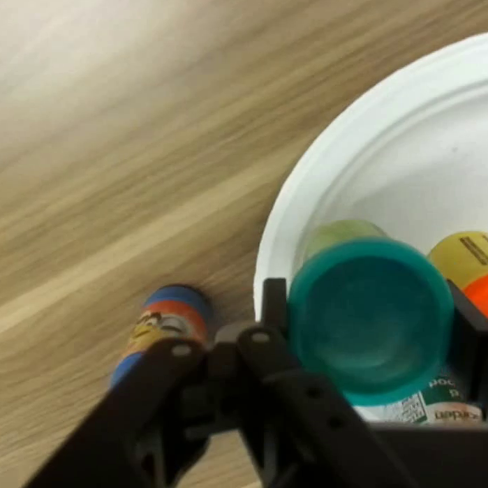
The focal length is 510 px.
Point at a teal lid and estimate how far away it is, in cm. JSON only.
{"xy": [368, 320], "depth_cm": 15.8}
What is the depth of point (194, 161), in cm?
21.7
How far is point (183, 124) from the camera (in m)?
0.211
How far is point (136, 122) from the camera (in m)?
0.211
